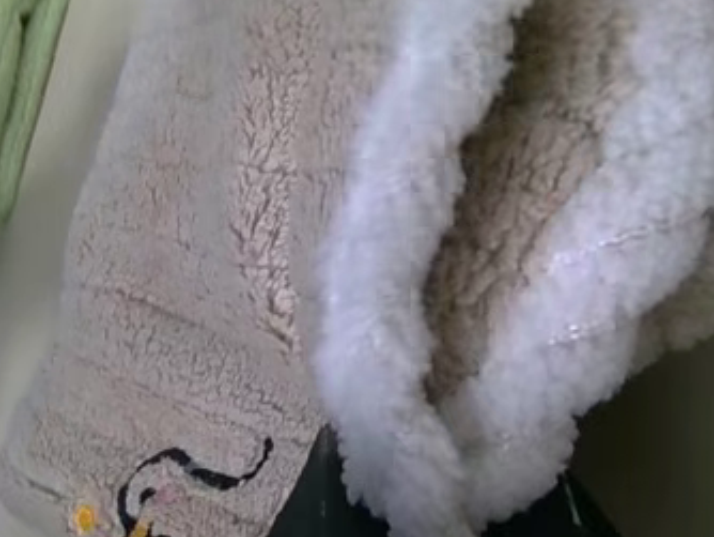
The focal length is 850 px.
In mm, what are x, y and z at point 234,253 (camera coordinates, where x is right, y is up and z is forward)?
(-16, 2, 114)

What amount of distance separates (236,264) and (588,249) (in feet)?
0.191

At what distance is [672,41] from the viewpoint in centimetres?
7.0

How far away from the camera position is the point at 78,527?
0.140m

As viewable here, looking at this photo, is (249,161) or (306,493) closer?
(306,493)

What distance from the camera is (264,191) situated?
0.108 meters

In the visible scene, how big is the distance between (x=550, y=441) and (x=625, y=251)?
0.016 m

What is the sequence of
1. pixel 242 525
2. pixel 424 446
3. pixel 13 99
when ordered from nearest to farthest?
pixel 424 446 < pixel 242 525 < pixel 13 99

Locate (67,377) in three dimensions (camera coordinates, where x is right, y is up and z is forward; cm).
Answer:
(-5.5, -2.1, 15.8)

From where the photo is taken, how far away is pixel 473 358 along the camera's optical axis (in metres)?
0.068

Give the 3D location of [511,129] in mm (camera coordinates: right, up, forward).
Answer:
(12, 11, 70)

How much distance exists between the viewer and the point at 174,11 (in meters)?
0.155

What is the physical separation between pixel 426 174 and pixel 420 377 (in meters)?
0.016

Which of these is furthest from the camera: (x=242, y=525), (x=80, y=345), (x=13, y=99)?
(x=13, y=99)

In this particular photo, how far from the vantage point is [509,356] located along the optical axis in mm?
66

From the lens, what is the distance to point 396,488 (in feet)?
0.207

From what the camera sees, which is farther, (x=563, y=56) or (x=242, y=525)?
(x=242, y=525)

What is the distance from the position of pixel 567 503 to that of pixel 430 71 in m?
0.036

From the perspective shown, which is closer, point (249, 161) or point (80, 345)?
point (249, 161)

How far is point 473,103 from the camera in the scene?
0.067 metres

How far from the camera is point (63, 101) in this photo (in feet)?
1.169
